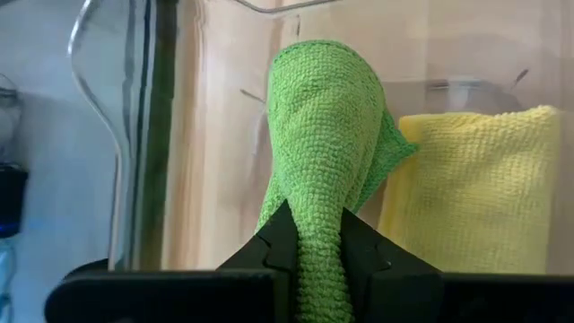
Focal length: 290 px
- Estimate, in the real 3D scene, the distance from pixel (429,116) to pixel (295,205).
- Around 0.086 meters
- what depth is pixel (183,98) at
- Around 0.213 meters
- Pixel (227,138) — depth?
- Around 0.194 meters
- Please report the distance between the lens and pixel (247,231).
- Around 0.183 meters
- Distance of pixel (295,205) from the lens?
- Around 0.090 meters
